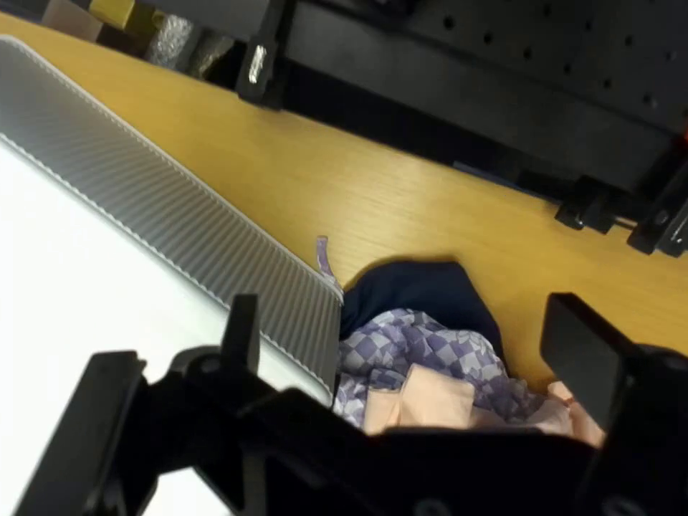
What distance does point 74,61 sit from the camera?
0.418m

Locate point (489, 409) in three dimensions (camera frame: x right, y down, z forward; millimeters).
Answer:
(118, 124, 437)

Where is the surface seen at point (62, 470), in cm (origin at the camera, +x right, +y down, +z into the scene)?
(-4.5, 3.4, 8.1)

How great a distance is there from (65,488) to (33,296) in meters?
0.268

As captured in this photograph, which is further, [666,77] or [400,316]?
[400,316]

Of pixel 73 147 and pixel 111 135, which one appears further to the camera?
pixel 111 135

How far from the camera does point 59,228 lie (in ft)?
0.954

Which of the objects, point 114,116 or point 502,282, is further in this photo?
point 502,282

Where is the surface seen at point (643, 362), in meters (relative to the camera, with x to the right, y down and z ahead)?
(0.067, 0.024, 0.124)

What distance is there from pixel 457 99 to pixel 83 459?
307mm

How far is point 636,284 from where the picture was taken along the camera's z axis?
478mm

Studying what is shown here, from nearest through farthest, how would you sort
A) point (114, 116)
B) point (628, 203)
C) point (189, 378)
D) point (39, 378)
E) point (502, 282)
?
point (189, 378), point (39, 378), point (628, 203), point (114, 116), point (502, 282)

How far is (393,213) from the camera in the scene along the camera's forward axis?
457mm

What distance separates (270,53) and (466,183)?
0.222m

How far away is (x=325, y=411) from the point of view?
9.2 centimetres

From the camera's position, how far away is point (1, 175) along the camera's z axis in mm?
282

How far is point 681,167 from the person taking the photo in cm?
33.3

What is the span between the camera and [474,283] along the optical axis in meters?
0.475

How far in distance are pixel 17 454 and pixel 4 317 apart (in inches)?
3.76

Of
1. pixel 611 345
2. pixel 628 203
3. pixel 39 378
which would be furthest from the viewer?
pixel 628 203

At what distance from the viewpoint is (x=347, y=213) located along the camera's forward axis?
45.6cm

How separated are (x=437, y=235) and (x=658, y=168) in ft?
0.552

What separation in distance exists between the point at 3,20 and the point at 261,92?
275mm
